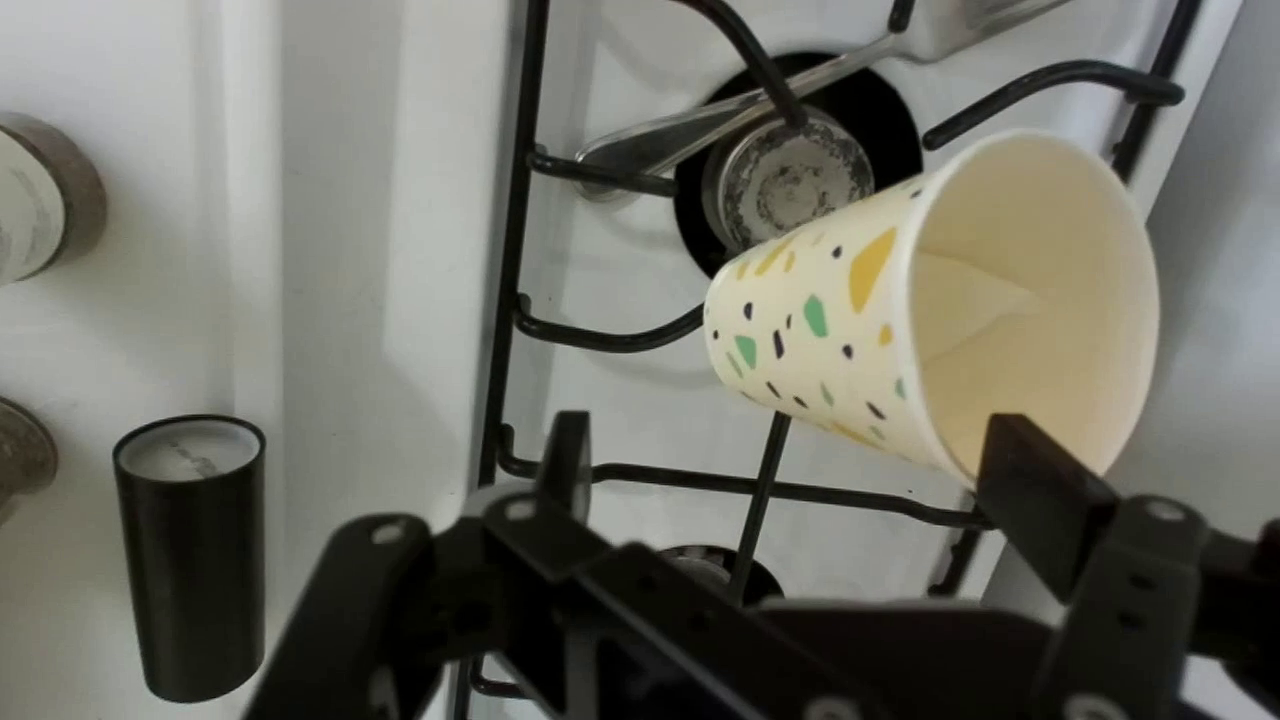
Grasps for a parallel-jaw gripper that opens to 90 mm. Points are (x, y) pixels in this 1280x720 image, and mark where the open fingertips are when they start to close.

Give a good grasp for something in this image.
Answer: [[1017, 114], [1022, 25]]

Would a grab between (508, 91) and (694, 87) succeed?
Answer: No

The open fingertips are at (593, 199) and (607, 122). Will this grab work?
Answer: Yes

